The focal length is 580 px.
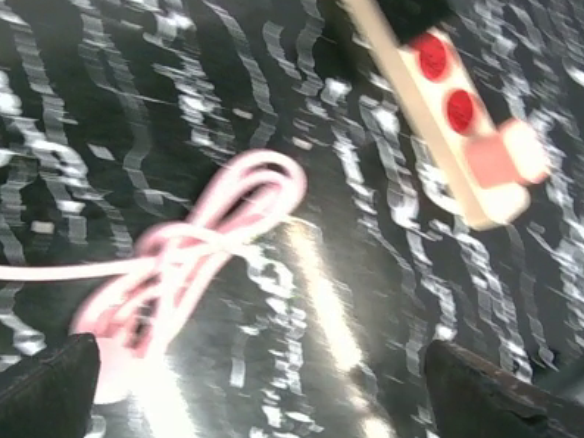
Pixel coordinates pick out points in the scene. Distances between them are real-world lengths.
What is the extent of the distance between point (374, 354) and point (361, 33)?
0.249 m

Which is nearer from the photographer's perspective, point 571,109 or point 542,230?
point 542,230

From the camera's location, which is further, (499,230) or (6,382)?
(499,230)

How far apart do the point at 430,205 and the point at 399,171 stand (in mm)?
39

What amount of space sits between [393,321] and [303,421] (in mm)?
105

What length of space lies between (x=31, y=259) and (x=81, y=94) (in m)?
0.107

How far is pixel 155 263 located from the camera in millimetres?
333

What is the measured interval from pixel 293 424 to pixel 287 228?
137 mm

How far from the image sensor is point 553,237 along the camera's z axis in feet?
1.740

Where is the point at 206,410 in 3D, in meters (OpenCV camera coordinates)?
(-0.056, 0.125, 0.361)

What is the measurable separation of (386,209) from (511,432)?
0.360 m

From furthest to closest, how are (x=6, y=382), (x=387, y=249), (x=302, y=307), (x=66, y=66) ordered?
1. (x=387, y=249)
2. (x=302, y=307)
3. (x=66, y=66)
4. (x=6, y=382)

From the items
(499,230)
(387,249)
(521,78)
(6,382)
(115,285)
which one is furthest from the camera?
(521,78)

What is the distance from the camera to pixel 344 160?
439 mm

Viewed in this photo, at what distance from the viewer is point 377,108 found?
1.513 ft

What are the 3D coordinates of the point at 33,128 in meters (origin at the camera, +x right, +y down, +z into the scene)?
(-0.155, -0.054, 0.343)

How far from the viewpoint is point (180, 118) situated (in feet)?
1.267

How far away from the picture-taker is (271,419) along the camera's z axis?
38.0 cm

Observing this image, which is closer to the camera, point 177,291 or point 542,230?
point 177,291

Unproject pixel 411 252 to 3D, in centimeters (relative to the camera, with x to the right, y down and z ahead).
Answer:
(9.3, 2.7, 45.5)

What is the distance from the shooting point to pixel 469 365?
0.120 m

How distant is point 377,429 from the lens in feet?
1.365

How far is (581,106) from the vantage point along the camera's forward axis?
1.880ft
